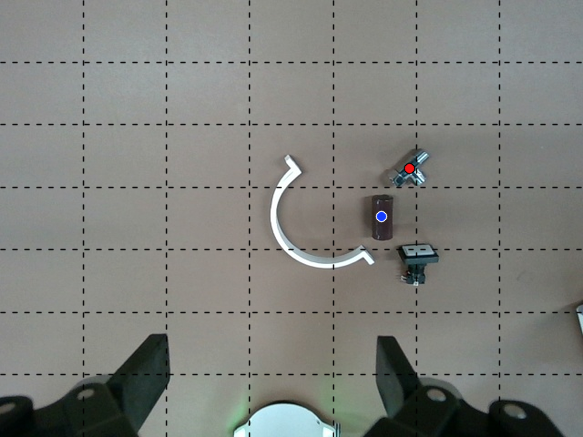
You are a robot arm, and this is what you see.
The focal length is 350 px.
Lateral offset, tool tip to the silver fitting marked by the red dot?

16.6 cm right.

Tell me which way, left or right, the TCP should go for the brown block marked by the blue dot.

Right.

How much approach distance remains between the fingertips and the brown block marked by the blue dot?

34.0 cm.

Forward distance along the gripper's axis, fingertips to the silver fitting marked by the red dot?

32.6 cm.

